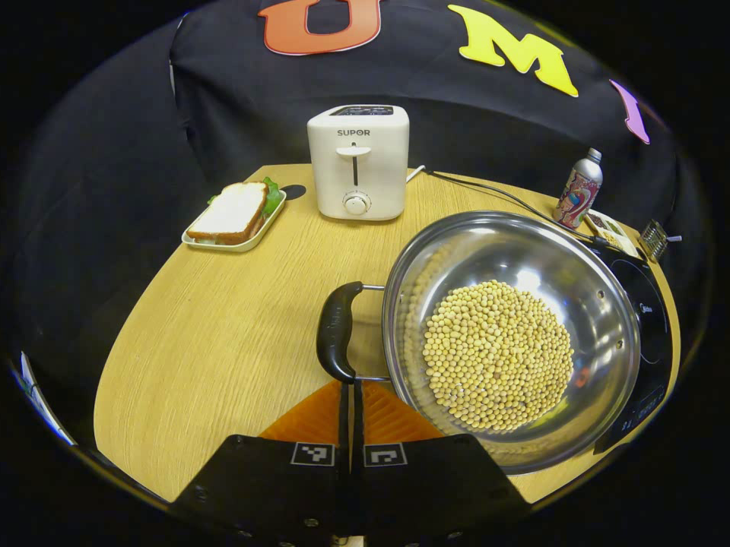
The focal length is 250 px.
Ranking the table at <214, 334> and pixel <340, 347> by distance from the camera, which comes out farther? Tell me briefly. Depth comparison of the table at <214, 334> and pixel <340, 347>: the farther is the table at <214, 334>.
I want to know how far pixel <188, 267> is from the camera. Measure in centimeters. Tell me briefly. Pixel <188, 267> appears at a camera distance of 25.9 cm.
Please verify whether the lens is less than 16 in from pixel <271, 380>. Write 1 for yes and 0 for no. 1
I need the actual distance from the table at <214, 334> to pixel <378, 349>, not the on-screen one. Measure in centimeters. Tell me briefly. The straight-line distance between the table at <214, 334> and pixel <378, 349> is 16.0 cm.
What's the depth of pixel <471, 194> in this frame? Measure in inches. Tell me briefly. The estimated depth of pixel <471, 194> from the camera is 14.6 in.
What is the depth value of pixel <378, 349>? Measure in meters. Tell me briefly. Pixel <378, 349> sits 0.200 m from the camera.
